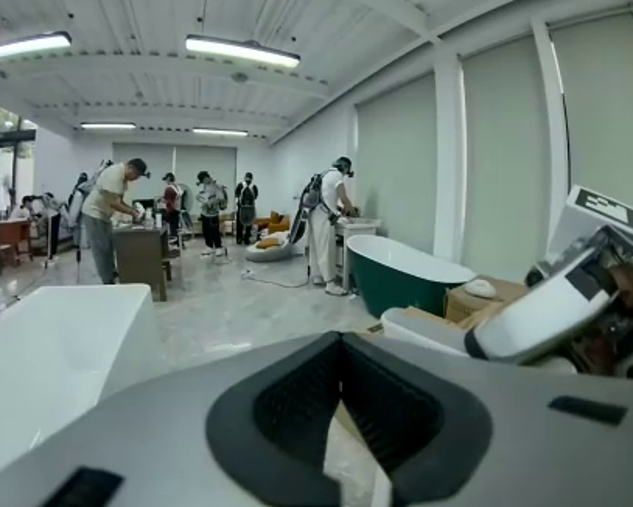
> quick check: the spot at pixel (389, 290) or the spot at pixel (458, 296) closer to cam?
The spot at pixel (458, 296)
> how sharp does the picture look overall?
it's a bit soft and blurry, especially in the background.
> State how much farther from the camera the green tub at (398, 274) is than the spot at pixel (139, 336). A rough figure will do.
3 ft
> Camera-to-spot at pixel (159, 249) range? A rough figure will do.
7 ft
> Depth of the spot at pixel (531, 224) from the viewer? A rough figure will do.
5 ft
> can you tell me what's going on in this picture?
several people, some wearing headgear and backpack-like gear, are standing and working at tables in a bright white room with bathtubs, with a gripper in the foreground.
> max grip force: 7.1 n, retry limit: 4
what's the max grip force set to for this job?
7.1 n
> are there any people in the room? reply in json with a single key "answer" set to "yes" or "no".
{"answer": "yes"}
